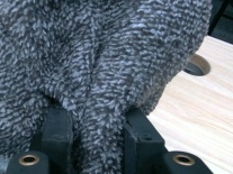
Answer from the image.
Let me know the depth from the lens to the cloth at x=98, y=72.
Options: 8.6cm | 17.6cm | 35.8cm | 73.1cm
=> 8.6cm
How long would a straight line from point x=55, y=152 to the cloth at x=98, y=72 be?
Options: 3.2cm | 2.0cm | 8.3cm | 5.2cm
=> 3.2cm
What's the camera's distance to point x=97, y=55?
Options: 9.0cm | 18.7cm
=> 9.0cm
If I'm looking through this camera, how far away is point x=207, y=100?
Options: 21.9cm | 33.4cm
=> 33.4cm
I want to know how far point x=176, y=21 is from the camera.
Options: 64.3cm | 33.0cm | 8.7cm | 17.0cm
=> 8.7cm
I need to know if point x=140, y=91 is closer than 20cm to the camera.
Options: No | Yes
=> Yes
